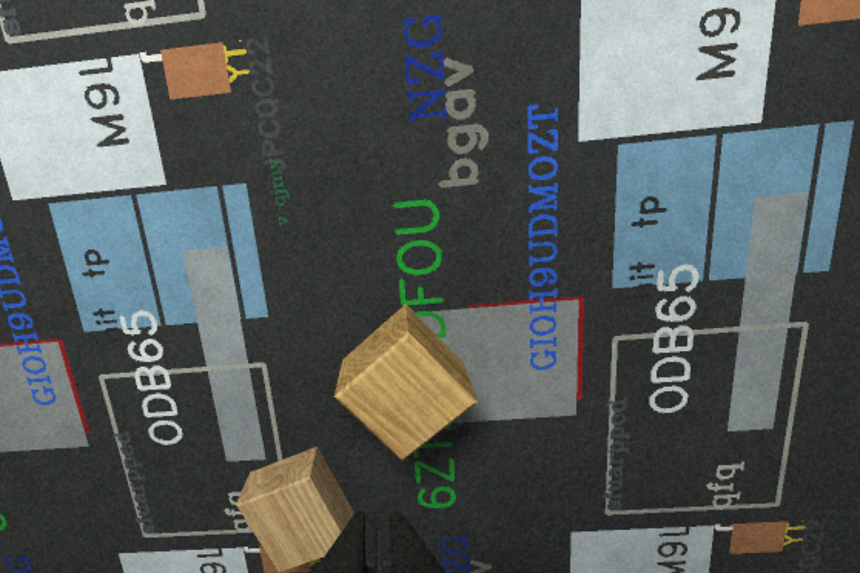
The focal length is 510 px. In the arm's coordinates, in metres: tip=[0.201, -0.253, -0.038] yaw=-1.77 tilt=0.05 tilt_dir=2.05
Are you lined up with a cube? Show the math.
Cube: pixel (404, 384)
Going straight down, the gripper lands at: (383, 388)
Gap right in the picture ≈ 0.007 m
Gap up in the picture ≈ 0.001 m
Picture right, in the arm's axes = (cos(yaw), sin(yaw)) = (cos(-1.77), sin(-1.77)) = (-0.198, -0.980)
Picture up, in the arm's axes = (-sin(yaw), cos(yaw)) = (0.980, -0.198)
Move = gap right × picture right + gap up × picture up = 0.007 × (-0.198, -0.980) + 0.001 × (0.980, -0.198) = (0.000, -0.007) m
Target = tip + move = (0.201, -0.253) + (0.000, -0.007) = (0.201, -0.260) m
Length of the move = √(0.000² + (-0.007)²) = 0.007 m
Lined up (within 0.02 m)? 0.007 < 0.02, so yes
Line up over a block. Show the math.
Block: pixel (295, 509)
Going straight down, the gripper lands at: (383, 388)
Gap right in the picture ≈ -0.035 m
Gap up in the picture ≈ -0.057 m
Picture right, in the arm's axes = (cos(yaw), sin(yaw)) = (cos(-1.77), sin(-1.77)) = (-0.198, -0.980)
Picture up, in the arm's axes = (-sin(yaw), cos(yaw)) = (0.980, -0.198)
Move = gap right × picture right + gap up × picture up = -0.035 × (-0.198, -0.980) + (-0.057) × (0.980, -0.198) = (-0.049, 0.046) m
Target = tip + move = (0.201, -0.253) + (-0.049, 0.046) = (0.152, -0.207) m
Length of the move = √((-0.049)² + 0.046²) = 0.067 m
Lined up before the move (within 0.02 m)? 0.067 ≥ 0.02, so no
